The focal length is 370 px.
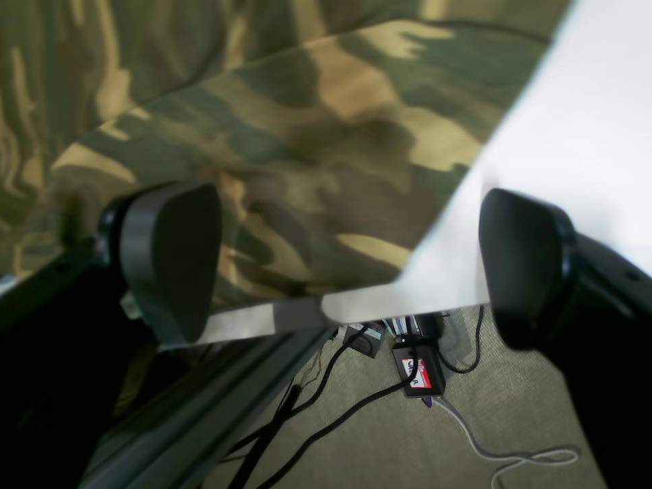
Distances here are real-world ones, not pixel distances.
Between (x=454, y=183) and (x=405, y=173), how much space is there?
0.015 m

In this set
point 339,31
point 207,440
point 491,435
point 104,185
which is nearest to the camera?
point 339,31

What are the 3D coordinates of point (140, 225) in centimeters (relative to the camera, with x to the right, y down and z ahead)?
(-3.3, -0.3, 6.9)

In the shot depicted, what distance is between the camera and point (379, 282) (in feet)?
0.422

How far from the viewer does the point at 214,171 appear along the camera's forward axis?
0.458ft

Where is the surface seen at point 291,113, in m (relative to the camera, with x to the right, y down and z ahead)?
(-0.011, -0.042, 0.120)

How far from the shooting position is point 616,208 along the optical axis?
97 mm

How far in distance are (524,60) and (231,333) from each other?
14.4 cm

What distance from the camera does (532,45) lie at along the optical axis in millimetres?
94

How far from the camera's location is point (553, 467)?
0.811 metres

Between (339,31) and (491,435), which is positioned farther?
(491,435)

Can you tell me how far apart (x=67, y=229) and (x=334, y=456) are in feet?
3.453

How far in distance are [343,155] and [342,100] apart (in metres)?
0.016

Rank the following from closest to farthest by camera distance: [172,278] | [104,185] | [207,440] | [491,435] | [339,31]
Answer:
[172,278] < [339,31] < [104,185] < [207,440] < [491,435]

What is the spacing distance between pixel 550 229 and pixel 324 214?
7.3cm

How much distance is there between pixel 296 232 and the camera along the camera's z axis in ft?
0.431

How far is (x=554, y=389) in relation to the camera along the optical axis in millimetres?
768

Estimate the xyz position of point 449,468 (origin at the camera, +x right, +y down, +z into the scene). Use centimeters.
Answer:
(30.9, 56.1, 91.0)

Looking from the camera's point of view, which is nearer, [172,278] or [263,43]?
[172,278]

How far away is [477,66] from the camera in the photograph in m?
0.098

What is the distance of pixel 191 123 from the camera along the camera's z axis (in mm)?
137

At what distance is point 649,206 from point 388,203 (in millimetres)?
71

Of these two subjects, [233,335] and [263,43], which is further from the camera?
[233,335]
